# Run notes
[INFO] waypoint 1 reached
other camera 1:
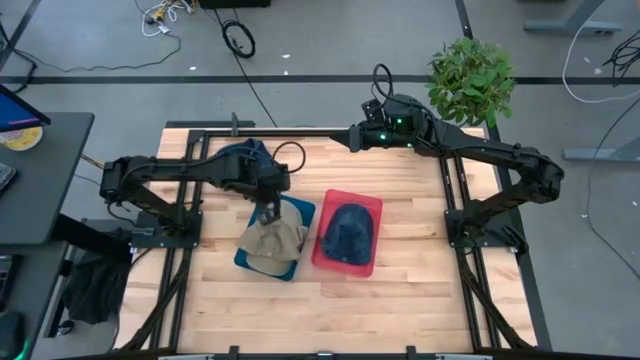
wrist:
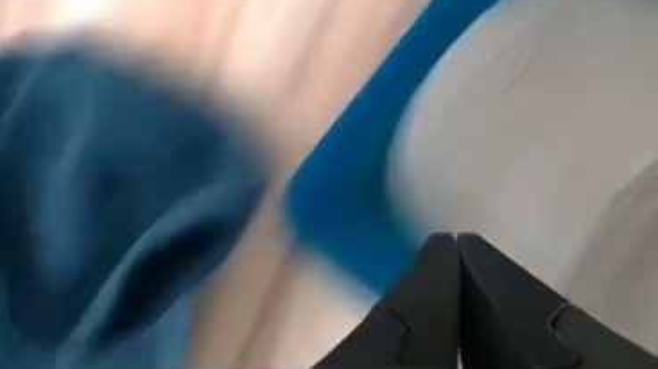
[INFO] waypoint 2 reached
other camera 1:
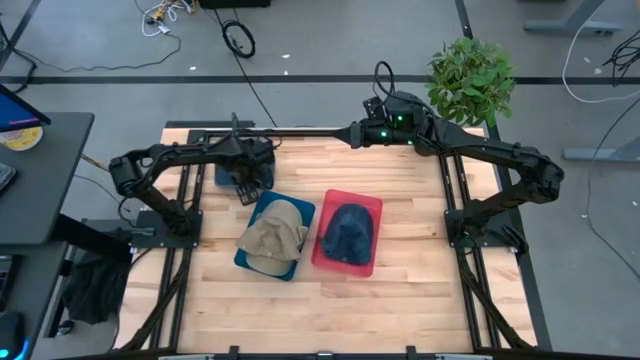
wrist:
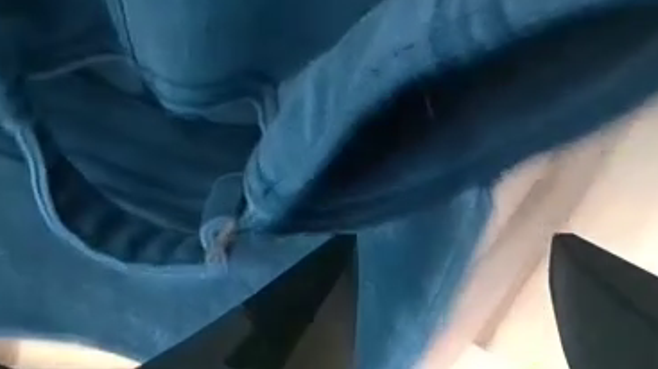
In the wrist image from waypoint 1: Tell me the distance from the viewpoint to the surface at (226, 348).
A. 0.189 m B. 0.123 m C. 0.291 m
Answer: C
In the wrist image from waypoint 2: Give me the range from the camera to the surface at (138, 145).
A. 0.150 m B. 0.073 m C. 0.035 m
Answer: A
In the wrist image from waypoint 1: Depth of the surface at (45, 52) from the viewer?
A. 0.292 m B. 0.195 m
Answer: A
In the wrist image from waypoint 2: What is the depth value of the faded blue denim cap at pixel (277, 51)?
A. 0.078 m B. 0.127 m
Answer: B
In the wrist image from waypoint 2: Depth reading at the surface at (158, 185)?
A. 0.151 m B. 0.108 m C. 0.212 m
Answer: A
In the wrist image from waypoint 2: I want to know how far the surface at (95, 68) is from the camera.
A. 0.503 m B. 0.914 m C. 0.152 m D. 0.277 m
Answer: C
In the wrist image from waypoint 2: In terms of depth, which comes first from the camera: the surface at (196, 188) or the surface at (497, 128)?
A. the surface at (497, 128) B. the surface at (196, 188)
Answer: A
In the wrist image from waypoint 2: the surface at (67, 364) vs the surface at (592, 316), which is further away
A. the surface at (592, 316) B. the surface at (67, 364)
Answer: B
